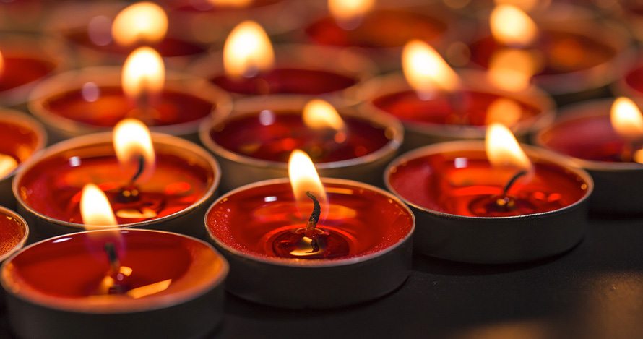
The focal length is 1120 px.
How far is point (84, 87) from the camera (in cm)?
27.1
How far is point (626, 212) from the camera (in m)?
0.229
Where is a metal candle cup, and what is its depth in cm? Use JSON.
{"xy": [312, 276], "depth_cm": 19.1}
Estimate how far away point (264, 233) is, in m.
0.212
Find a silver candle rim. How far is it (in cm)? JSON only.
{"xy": [311, 262], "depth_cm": 19.0}
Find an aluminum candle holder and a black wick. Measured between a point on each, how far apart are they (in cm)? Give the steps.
Aluminum candle holder: at (102, 168), depth ≈ 23.4 cm
Black wick: at (313, 217), depth ≈ 20.5 cm
Difference in the image plane ≈ 4.5 cm
Depth difference = 23.4 - 20.5 = 2.9 cm
Distance = √(difference in the image plane² + depth difference²) = √(4.5² + 2.9²) = 5.4 cm
